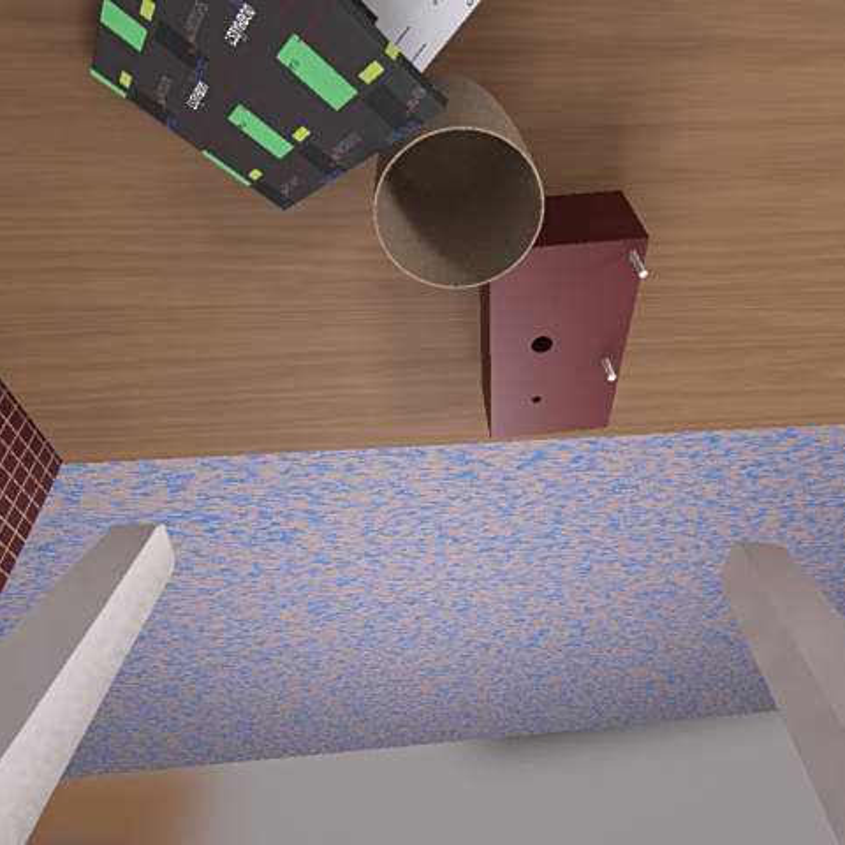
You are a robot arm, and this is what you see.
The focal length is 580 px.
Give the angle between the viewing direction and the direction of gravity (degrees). 47
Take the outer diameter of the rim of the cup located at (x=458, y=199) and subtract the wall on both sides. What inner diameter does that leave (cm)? 9.6
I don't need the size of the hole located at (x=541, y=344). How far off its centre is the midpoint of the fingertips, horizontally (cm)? 23.7
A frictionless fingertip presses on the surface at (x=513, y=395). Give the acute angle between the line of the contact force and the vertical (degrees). 0
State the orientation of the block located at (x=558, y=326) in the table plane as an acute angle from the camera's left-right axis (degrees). 85
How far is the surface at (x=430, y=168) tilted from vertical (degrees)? 90
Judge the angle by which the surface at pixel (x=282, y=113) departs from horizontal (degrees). 41
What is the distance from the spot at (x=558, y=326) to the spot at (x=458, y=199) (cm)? 12.3
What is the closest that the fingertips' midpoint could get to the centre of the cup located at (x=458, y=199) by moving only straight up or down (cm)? 8.4
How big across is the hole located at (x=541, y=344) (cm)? 1.8
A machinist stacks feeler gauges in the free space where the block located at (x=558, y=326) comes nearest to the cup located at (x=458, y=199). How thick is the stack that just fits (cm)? 0.7
